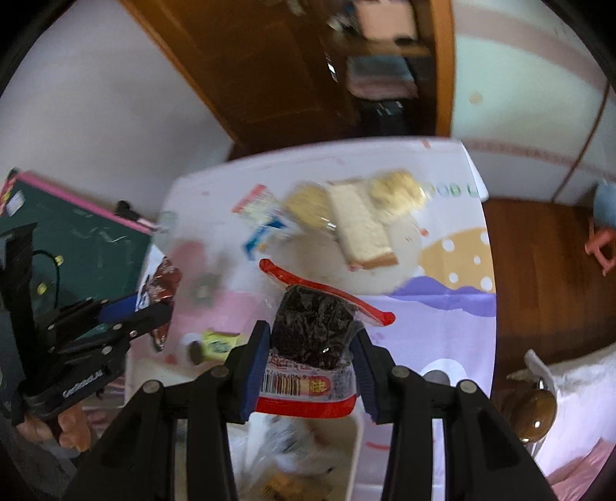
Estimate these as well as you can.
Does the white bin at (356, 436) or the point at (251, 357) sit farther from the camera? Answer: The white bin at (356, 436).
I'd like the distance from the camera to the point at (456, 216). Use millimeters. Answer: 270 mm.
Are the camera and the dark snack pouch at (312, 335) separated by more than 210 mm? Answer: No.
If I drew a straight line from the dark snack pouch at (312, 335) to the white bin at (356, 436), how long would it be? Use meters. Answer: 0.128 m.
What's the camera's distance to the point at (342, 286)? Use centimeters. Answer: 29.2 cm.
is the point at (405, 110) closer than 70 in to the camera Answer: Yes.
